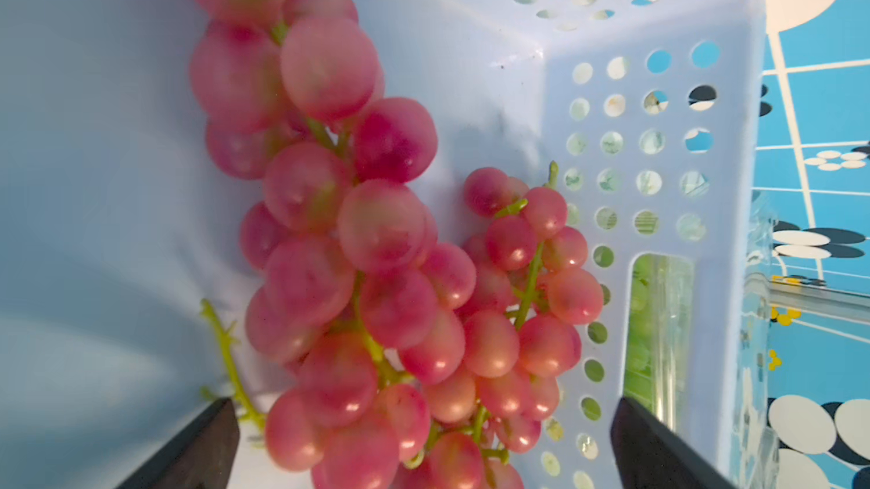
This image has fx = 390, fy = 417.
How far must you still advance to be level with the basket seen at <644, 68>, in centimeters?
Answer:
Around 10.6 cm forward.
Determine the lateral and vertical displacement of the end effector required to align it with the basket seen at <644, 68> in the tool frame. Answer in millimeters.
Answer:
Go 95 mm right and 59 mm up.
